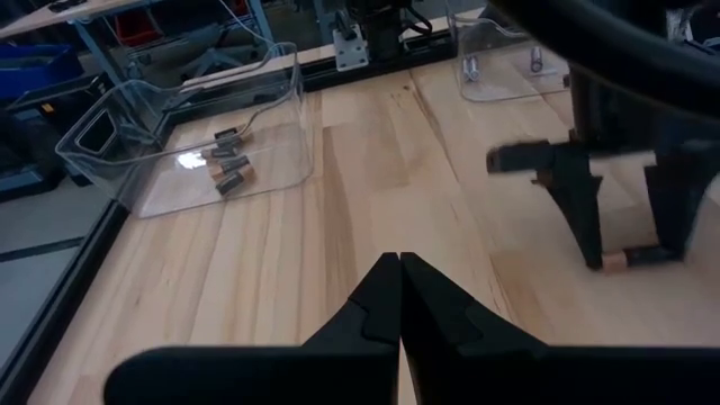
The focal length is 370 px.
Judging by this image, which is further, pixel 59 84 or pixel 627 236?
pixel 59 84

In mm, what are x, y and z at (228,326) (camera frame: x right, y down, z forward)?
(-110, 100, 299)

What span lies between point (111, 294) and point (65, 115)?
2164mm

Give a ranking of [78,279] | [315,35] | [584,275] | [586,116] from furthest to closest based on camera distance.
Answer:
[315,35] → [78,279] → [584,275] → [586,116]

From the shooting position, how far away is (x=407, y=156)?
0.413 meters

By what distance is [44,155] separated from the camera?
2143 mm

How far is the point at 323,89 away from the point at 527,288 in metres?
0.434

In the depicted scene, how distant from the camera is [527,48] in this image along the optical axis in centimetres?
51.3

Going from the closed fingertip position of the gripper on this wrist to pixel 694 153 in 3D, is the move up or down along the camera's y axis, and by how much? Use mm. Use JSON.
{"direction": "up", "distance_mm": 52}

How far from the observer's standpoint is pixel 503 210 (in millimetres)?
330

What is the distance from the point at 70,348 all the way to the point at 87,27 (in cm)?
309.1

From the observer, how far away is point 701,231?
0.276 m

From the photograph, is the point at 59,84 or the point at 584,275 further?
the point at 59,84

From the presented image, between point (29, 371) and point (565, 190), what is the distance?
439 millimetres

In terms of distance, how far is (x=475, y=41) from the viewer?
1.526ft

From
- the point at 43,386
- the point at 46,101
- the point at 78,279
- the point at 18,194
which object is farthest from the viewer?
the point at 18,194

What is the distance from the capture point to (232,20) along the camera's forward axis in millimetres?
2878

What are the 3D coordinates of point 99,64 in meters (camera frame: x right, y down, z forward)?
(-1.960, -1.052, 2.683)

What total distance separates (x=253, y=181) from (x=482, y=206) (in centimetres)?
24.7

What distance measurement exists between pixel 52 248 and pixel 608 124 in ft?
7.626

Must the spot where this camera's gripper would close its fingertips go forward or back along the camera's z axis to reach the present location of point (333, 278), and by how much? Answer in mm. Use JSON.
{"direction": "forward", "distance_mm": 203}

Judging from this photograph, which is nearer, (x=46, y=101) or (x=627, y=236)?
(x=627, y=236)

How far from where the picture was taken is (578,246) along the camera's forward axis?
0.287 meters

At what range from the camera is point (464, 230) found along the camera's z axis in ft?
1.058

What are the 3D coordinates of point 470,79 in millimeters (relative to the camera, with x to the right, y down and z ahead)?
(148, -174, 498)

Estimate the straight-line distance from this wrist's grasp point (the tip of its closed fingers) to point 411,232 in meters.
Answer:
0.225

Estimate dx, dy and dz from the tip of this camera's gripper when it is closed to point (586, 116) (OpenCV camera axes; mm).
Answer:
(139, -79, 131)
